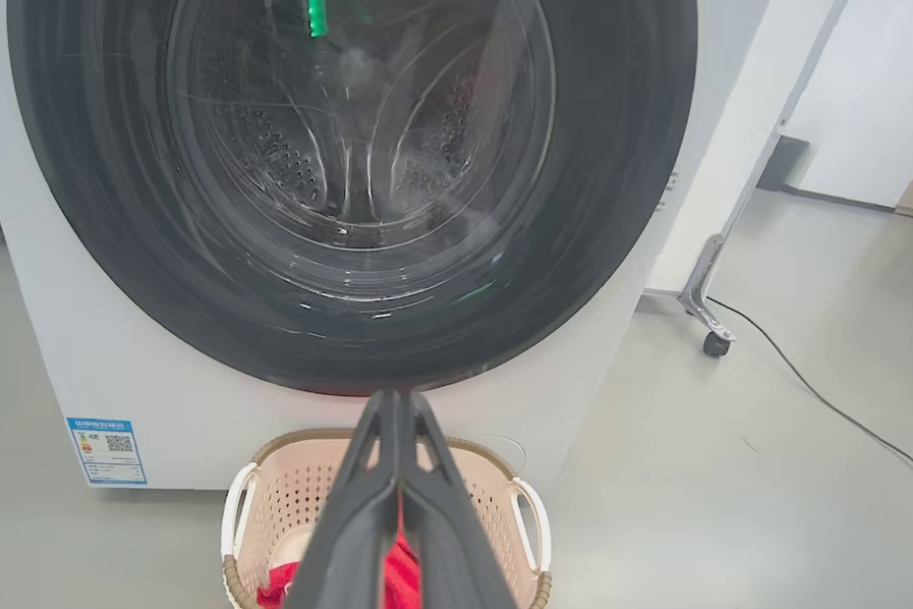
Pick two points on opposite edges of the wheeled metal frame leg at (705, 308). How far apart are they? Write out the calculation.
Physical size: about 22.8 cm
Opposite edges: (699, 257), (711, 355)
Size in pixels = sqrt((711 - 699)^2 + (355 - 257)^2) = 99 px
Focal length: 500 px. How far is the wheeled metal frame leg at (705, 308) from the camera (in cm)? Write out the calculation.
Depth = focal length * physical size / size in pixels = 500 * 22.8 / 99 = 115.2 cm
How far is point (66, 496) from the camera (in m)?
0.565
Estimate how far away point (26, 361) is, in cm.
74.4
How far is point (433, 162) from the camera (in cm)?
43.2
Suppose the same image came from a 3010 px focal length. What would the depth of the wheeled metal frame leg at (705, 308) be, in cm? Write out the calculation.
Depth = focal length * physical size / size in pixels = 3010 * 22.8 / 99 = 693.2 cm
